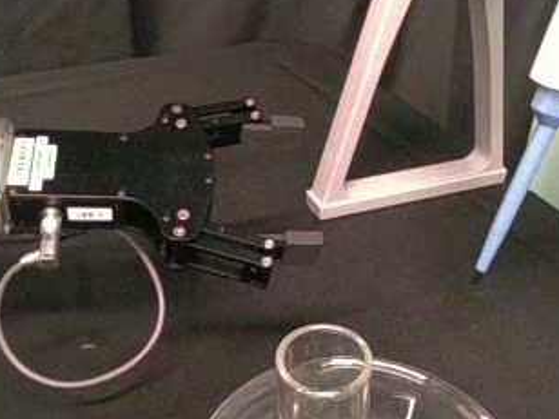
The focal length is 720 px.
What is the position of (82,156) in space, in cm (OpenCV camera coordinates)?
(-9.6, -2.6, 34.7)

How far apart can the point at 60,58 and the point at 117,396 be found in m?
0.47

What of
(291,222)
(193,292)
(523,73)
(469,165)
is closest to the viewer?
(193,292)

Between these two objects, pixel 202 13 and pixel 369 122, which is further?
pixel 202 13

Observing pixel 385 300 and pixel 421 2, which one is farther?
pixel 421 2

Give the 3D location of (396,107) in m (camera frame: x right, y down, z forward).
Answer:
(0.111, -0.096, 0.682)

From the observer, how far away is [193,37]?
0.80m

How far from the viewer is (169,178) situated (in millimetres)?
349

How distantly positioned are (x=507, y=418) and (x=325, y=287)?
138 mm

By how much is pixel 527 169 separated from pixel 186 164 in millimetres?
165

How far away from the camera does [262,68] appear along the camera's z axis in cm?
75.9

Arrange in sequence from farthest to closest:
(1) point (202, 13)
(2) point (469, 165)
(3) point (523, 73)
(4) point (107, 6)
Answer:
(3) point (523, 73) → (1) point (202, 13) → (4) point (107, 6) → (2) point (469, 165)

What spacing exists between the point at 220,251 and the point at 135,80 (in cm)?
43.2

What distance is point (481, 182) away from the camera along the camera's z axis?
577 millimetres

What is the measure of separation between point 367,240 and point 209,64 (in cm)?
34.2

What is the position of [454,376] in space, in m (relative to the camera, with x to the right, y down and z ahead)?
(0.098, 0.094, 0.402)

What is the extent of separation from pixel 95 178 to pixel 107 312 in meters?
0.12

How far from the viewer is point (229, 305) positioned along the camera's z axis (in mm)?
441

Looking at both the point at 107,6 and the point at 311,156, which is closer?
the point at 311,156

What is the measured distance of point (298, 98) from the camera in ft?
2.30

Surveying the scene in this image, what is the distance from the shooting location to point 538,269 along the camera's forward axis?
0.49 m

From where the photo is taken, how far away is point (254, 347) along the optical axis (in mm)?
412

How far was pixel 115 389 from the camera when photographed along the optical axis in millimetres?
380
